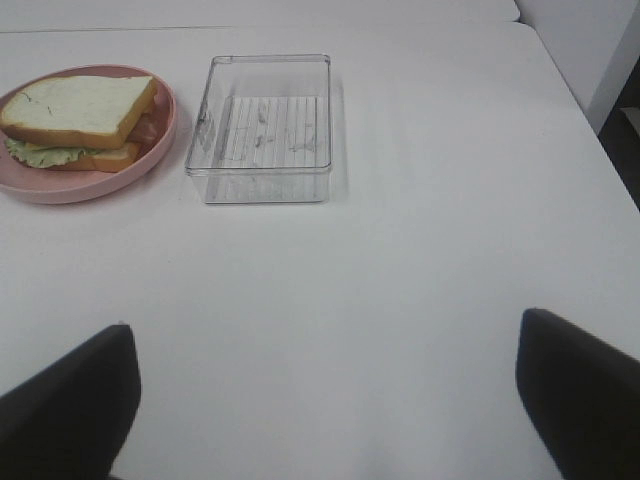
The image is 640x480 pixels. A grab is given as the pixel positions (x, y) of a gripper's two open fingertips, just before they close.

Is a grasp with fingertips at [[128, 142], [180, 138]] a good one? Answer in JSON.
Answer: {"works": false, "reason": "misses"}

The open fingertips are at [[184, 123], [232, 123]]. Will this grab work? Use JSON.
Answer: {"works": true}

